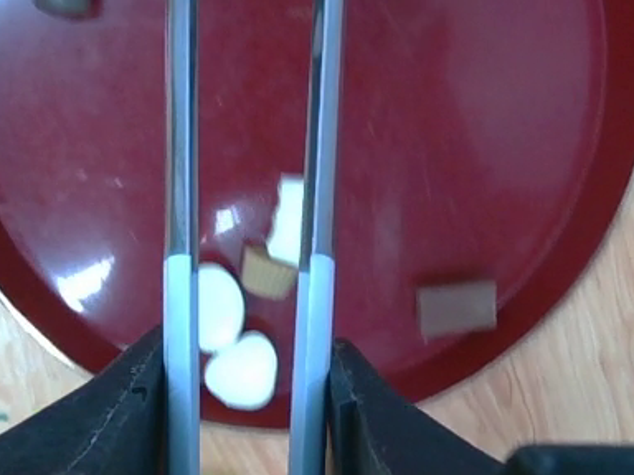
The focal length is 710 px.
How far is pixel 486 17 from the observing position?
31.6cm

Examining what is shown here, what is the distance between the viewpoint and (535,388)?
0.369 m

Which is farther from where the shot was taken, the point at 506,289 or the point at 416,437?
the point at 506,289

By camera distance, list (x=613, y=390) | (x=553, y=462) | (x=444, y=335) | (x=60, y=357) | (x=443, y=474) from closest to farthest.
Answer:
1. (x=553, y=462)
2. (x=443, y=474)
3. (x=60, y=357)
4. (x=444, y=335)
5. (x=613, y=390)

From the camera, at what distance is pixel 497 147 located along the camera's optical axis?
33.1 centimetres

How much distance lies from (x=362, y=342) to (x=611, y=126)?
0.151m

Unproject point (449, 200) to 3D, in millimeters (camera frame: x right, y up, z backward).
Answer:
(61, 17, -333)

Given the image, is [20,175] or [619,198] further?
[619,198]

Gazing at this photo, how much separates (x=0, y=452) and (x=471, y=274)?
28.4cm

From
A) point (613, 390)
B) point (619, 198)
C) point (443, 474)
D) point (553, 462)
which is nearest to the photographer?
point (553, 462)

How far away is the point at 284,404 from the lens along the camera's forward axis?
12.65 inches

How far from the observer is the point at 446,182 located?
13.01 inches

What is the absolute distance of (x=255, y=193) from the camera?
314 mm

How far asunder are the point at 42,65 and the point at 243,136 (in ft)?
0.288

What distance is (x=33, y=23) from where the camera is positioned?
28.2 cm

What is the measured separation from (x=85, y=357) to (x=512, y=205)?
0.206 metres

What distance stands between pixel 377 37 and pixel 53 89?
13.8cm

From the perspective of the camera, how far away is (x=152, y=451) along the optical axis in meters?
0.118

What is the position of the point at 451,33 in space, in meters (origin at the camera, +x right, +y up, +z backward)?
(0.058, 0.089, -0.315)

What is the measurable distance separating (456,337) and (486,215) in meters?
0.061

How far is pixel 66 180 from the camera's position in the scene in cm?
29.8

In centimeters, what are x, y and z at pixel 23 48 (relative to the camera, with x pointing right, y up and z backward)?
(-11.9, 7.7, -28.4)

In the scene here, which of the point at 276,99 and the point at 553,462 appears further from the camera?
the point at 276,99
